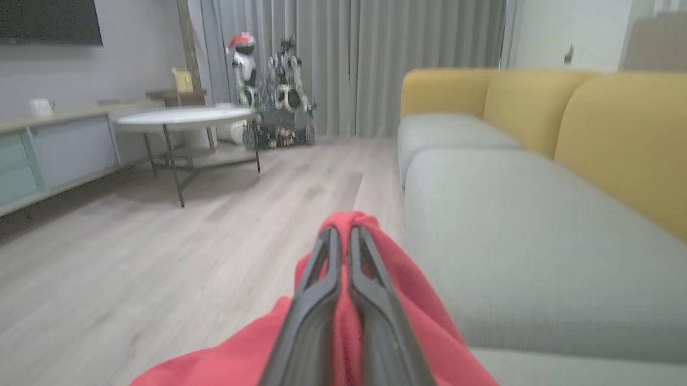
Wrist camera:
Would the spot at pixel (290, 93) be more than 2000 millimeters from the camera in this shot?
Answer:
yes
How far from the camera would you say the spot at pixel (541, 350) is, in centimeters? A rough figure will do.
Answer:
49 centimeters
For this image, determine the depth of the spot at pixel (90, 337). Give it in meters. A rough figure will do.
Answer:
0.91 meters
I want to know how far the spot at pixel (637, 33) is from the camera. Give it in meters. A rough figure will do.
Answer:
1.40 meters
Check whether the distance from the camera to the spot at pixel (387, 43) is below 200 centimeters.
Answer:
no
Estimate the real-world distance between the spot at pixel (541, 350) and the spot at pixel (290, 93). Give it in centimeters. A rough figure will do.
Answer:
308 centimeters
